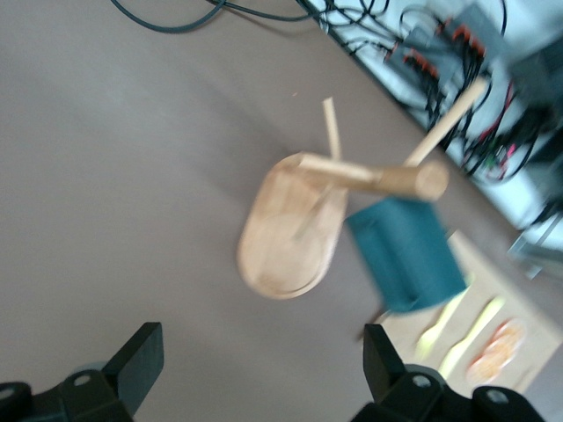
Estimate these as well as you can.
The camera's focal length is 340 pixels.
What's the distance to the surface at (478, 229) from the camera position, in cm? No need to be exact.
59cm.
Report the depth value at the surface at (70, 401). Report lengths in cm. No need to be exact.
Somewhere near 9cm.
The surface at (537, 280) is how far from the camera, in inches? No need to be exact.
The camera is 25in from the surface at (537, 280).
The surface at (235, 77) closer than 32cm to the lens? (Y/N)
N.
